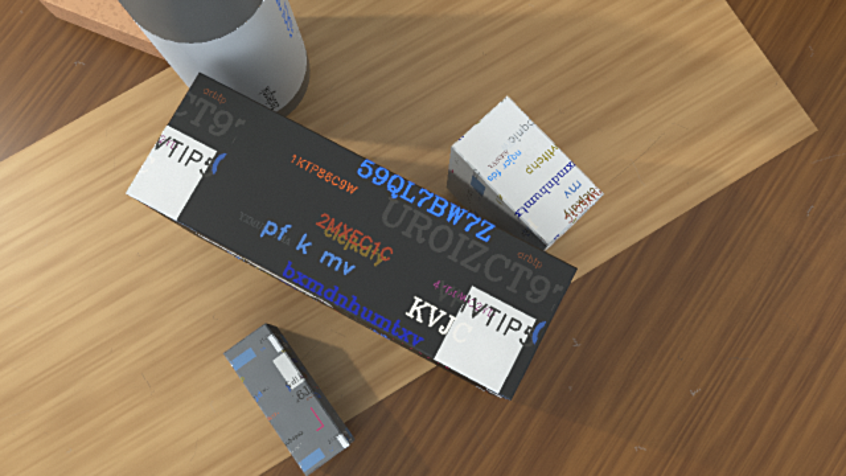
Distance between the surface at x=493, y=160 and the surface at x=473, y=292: 6.7 centimetres
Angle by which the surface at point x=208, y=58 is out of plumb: 0 degrees
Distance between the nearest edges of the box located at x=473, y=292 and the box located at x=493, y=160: 0.7 centimetres
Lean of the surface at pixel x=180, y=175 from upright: 90 degrees
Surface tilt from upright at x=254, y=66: 0 degrees
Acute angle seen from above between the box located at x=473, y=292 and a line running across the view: 28 degrees
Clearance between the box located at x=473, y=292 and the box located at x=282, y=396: 2.2 centimetres
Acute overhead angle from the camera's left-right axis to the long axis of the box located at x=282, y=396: 54 degrees
